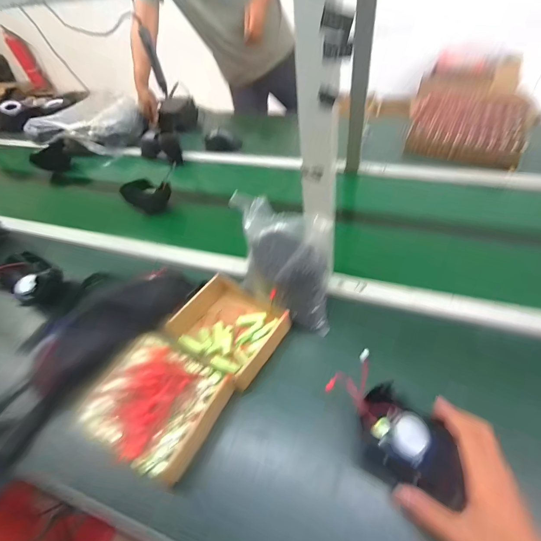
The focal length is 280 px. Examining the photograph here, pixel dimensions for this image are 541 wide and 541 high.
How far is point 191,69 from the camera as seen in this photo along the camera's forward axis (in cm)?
130.3

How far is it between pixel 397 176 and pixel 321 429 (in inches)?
27.74

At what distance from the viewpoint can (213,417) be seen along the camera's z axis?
407 millimetres

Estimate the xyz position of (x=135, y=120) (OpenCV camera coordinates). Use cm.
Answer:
(-52.6, -59.1, 111.7)

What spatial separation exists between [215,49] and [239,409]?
1.464 meters

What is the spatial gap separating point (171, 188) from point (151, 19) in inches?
32.96

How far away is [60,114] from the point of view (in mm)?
1179

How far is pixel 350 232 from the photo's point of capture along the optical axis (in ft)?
2.917

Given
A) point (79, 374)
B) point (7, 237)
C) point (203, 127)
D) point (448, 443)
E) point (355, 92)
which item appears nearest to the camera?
point (448, 443)

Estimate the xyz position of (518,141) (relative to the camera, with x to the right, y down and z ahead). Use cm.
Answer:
(65.8, -34.2, 70.4)

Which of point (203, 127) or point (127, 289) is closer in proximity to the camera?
point (127, 289)

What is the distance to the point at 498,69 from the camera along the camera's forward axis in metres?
1.453

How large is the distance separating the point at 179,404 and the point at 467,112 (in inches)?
44.82

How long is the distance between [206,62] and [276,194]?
84.2 cm

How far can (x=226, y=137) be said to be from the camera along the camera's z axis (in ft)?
3.257

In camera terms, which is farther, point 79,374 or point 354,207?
point 354,207

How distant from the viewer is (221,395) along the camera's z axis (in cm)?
40.6

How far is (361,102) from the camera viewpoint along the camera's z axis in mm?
662

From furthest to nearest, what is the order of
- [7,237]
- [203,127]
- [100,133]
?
[203,127], [100,133], [7,237]

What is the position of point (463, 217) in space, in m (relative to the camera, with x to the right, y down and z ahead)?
(0.506, -0.138, 0.711)

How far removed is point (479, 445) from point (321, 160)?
14.37 inches

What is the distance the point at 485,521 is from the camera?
270mm

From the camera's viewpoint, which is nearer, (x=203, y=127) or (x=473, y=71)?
(x=203, y=127)
